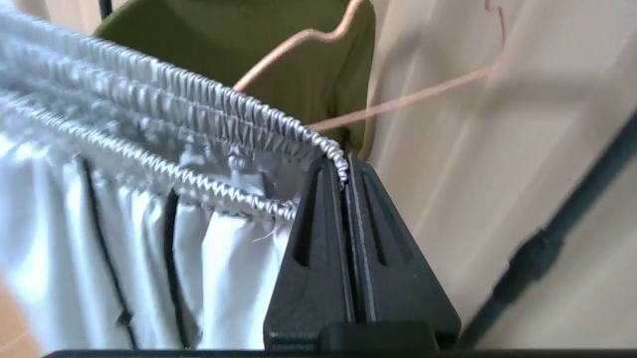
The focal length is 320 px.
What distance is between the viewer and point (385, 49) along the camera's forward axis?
0.560m

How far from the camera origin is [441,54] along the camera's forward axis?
1.740 feet

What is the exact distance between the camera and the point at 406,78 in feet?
1.884

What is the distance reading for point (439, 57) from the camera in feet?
1.751

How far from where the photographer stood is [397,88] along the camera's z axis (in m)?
0.590

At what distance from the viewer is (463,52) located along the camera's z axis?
20.22 inches

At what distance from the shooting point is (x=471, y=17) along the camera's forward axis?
0.486 metres

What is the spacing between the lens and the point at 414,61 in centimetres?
55.4

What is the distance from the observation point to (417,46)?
53.9 centimetres
